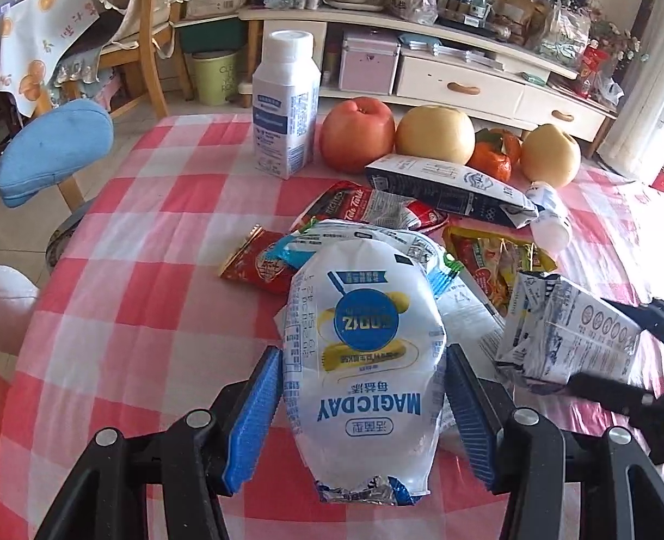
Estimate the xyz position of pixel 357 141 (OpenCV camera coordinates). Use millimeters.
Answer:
(21, -116, 286)

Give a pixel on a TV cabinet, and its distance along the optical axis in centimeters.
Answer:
(474,77), 111.3 centimeters

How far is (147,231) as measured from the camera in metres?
0.261

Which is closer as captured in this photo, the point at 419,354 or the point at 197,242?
the point at 419,354

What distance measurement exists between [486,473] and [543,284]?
0.381ft

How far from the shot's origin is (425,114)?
28.1 cm

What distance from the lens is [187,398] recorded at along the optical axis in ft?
0.593

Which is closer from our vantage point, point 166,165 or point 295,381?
point 295,381

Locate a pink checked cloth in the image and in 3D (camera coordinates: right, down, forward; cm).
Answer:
[158, 213], at (-15.9, -5.0, 27.4)

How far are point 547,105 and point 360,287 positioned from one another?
1603mm

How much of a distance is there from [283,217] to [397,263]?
7.04 inches

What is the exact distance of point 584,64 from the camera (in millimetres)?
973

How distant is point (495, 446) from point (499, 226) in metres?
0.271

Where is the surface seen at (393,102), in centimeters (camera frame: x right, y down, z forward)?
(23.9, -68.7, 123.3)

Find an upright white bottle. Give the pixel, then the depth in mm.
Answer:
(286, 104), 249 mm

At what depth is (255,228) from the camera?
0.249 meters

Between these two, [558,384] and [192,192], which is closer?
[558,384]

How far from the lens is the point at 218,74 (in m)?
1.194

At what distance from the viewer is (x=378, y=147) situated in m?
0.292

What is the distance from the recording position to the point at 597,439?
5.7 centimetres

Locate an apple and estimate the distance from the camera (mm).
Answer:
(358, 134), 283 mm

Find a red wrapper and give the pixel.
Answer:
[256,262]
